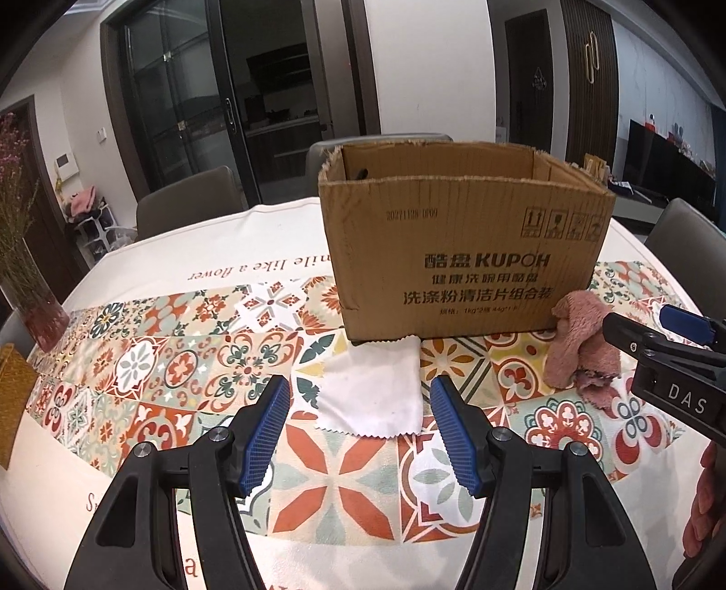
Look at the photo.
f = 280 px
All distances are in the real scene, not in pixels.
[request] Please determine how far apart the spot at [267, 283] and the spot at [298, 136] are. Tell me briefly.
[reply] Around 314.5 cm, point to point.
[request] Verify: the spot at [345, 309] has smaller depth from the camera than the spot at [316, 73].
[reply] yes
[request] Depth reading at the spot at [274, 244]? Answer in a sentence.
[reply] The spot at [274, 244] sits about 43.6 cm away.
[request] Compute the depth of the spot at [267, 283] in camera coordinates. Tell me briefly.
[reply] Estimated at 35.5 cm.
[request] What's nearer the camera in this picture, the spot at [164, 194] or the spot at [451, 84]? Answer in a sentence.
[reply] The spot at [164, 194] is nearer.
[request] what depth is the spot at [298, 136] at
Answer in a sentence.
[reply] It's 274.0 cm away.
